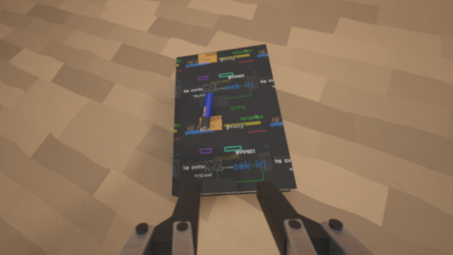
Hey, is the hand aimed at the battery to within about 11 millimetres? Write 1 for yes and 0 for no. 0
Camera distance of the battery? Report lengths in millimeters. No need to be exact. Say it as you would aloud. Two hundred forty-six millimetres
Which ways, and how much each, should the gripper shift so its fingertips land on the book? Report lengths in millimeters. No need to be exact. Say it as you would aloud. Twenty millimetres right; seven millimetres up; one hundred twenty-nine millimetres forward
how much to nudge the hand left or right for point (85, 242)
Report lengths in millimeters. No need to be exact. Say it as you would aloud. One hundred fifty-seven millimetres left
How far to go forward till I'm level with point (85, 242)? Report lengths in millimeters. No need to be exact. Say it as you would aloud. One hundred fourteen millimetres
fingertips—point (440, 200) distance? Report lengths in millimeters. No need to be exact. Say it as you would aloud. Two hundred forty-five millimetres
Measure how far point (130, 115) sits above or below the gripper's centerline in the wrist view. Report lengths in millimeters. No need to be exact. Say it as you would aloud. Six millimetres up
